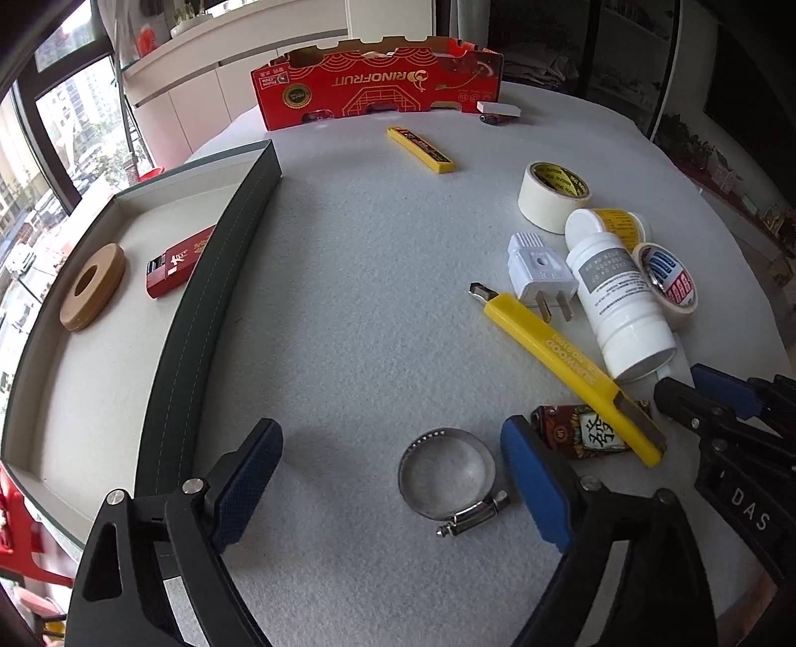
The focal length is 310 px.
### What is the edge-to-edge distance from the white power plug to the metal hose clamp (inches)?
2.7 inches

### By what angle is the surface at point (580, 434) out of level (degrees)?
1 degree

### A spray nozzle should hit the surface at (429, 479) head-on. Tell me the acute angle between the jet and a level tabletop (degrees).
89 degrees

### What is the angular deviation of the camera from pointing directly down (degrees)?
32 degrees

